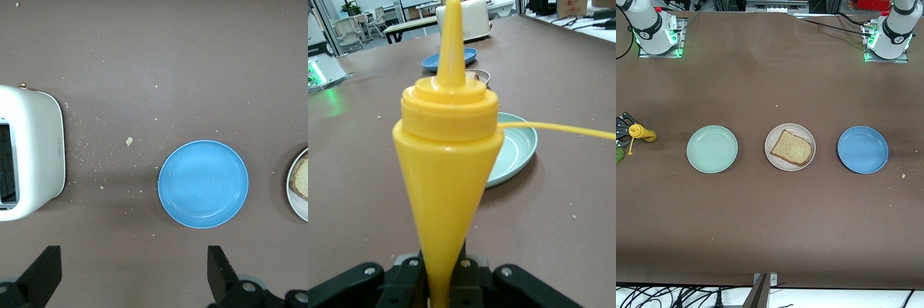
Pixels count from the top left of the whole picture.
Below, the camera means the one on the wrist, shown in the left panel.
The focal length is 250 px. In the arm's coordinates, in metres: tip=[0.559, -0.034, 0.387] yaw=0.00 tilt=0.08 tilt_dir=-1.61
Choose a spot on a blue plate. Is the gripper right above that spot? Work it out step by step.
Blue plate: at (203, 183)
Where the gripper would land: (146, 155)
Gap right in the image ≈ 0.126 m
Gap up in the image ≈ -0.064 m
Image right, in the arm's axes = (cos(yaw), sin(yaw)) = (cos(0.00), sin(0.00)) = (1.000, 0.000)
Image up, in the arm's axes = (-sin(yaw), cos(yaw)) = (0.000, 1.000)
Move = gap right × image right + gap up × image up = 0.126 × (1.000, 0.000) + (-0.064) × (0.000, 1.000) = (0.126, -0.064) m
Target = tip + move = (0.559, -0.034) + (0.126, -0.064) = (0.685, -0.098) m
Distance to move = √(0.126² + (-0.064)²) = 0.141 m
Lined up (within 0.02 m)? 0.141 ≥ 0.02, so no
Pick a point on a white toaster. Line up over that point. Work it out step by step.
White toaster: at (34, 154)
Where the gripper would land: (146, 155)
Gap right in the image ≈ -0.179 m
Gap up in the image ≈ 0.030 m
Image right, in the arm's axes = (cos(yaw), sin(yaw)) = (cos(0.00), sin(0.00)) = (1.000, 0.000)
Image up, in the arm's axes = (-sin(yaw), cos(yaw)) = (0.000, 1.000)
Move = gap right × image right + gap up × image up = -0.179 × (1.000, 0.000) + 0.030 × (0.000, 1.000) = (-0.179, 0.030) m
Target = tip + move = (0.559, -0.034) + (-0.179, 0.030) = (0.380, -0.004) m
Distance to move = √((-0.179)² + 0.030²) = 0.181 m
Already lined up (within 0.02 m)? 0.181 ≥ 0.02, so no
